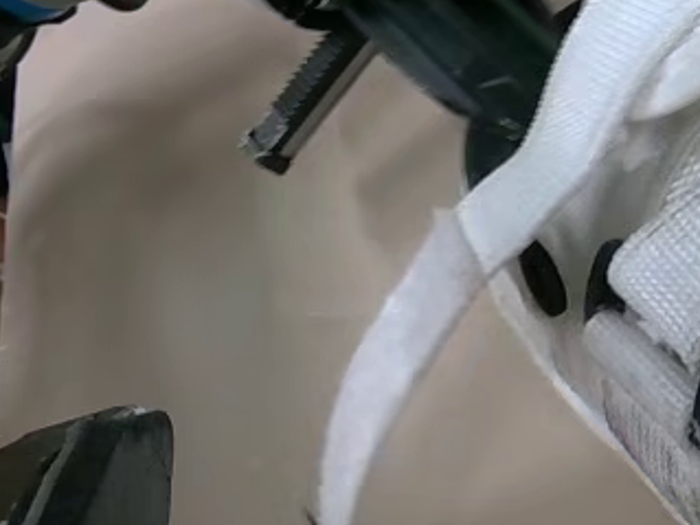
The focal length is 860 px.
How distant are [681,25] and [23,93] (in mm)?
405

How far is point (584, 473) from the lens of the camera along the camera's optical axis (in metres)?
0.160

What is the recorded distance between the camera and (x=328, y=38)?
217mm

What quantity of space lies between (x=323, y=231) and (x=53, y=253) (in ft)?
0.450

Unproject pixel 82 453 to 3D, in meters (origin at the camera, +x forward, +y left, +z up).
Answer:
(0.076, 0.024, -0.017)

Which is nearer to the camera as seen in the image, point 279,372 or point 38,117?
point 279,372

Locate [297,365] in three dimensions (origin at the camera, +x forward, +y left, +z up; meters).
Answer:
(0.222, 0.014, -0.027)

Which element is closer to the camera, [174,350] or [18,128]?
[174,350]

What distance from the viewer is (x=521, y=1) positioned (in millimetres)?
174

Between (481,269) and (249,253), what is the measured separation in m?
0.163

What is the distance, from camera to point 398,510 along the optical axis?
17.9 cm

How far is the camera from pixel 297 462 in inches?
7.97

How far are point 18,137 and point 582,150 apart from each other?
14.53 inches

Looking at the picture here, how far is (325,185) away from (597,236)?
0.159 meters

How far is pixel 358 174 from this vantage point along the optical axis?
0.252 m

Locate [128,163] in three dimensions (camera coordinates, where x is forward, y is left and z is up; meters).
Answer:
(0.339, 0.085, 0.037)

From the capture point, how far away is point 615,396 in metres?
0.102

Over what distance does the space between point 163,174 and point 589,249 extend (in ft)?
0.768

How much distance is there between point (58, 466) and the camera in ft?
0.241

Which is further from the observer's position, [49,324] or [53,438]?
[49,324]

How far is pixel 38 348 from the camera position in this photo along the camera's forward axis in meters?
0.304

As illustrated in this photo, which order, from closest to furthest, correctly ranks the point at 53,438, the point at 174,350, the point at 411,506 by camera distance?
1. the point at 53,438
2. the point at 411,506
3. the point at 174,350

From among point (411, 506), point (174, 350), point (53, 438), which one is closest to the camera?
point (53, 438)
